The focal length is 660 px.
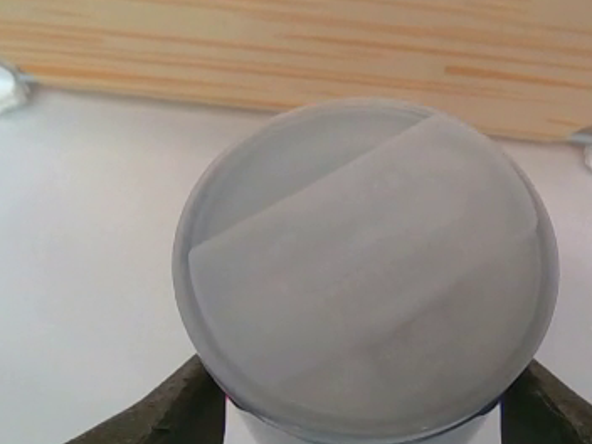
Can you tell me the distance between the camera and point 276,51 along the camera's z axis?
29.7cm

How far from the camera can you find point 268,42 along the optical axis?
0.965ft

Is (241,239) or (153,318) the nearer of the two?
(241,239)

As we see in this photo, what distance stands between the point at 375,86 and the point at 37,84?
0.562 feet

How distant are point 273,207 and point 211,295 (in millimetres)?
19

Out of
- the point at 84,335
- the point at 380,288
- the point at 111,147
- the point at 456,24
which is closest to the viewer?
the point at 380,288

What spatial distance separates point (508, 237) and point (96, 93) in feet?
0.935

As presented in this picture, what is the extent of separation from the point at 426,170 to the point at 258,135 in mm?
33

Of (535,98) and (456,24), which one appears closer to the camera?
(456,24)

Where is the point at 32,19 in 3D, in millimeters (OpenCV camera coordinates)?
(-111, -85, 304)

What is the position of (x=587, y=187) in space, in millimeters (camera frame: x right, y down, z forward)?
(151, -18, 328)

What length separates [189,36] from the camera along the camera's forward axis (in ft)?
0.977

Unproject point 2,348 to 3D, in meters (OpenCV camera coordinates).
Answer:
(-0.124, 0.054, 0.289)

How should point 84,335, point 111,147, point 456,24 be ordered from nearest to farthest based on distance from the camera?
point 456,24
point 84,335
point 111,147

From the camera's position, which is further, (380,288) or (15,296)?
(15,296)

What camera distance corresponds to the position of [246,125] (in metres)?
0.344

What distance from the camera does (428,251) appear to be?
0.111 metres

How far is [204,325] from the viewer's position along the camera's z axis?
108 millimetres

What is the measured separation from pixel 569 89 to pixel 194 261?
23.3 cm

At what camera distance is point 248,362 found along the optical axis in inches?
4.13

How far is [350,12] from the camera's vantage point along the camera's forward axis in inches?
10.70

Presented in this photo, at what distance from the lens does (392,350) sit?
10.4cm
